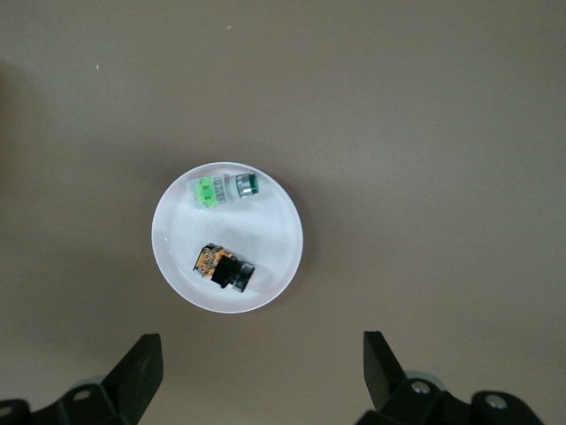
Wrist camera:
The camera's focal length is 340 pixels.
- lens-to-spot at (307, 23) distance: 0.387 m
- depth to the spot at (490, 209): 0.397 m
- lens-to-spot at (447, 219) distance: 0.403 m
